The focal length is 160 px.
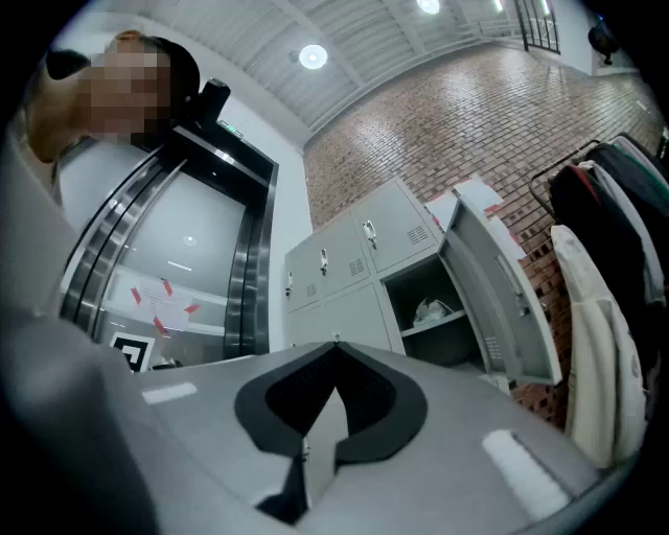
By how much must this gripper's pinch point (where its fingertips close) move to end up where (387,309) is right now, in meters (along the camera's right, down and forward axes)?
(0.192, 0.108, 0.439)

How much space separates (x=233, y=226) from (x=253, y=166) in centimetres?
92.5

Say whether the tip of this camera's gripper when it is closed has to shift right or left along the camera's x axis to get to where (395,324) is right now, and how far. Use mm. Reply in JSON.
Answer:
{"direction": "right", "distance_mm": 215}

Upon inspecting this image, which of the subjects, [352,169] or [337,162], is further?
[337,162]

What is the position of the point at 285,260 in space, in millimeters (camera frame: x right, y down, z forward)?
(-354, -33, 1080)

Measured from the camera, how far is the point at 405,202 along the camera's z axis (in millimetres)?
635

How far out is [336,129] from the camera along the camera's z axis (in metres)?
2.277

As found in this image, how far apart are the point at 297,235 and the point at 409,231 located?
1.081 meters

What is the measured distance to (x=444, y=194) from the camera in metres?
0.885

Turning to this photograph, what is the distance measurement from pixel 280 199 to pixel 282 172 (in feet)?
2.025

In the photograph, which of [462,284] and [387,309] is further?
[387,309]

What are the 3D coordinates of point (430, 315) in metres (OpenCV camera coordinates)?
(0.342, 0.182, 0.513)

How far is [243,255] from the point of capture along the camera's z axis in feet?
3.594

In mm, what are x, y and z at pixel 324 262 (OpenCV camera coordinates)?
(-61, -13, 826)

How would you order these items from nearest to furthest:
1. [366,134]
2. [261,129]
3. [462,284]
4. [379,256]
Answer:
[462,284], [379,256], [366,134], [261,129]

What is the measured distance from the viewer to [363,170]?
1.479m

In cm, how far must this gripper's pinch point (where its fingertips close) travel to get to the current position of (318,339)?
65.9

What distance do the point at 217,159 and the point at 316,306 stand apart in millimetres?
1445

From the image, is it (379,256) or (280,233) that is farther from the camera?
(280,233)

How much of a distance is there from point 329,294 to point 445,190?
1.022m

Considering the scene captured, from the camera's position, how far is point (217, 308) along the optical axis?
0.802 m

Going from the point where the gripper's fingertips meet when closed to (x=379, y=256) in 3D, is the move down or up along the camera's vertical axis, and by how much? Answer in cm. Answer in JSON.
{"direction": "up", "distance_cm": 8.9}

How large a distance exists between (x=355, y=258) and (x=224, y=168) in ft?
4.587

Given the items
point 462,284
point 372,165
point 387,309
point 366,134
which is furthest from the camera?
point 366,134

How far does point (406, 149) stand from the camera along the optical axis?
1200mm

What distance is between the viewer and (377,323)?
0.549 meters

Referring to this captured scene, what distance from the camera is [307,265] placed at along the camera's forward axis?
0.907 m
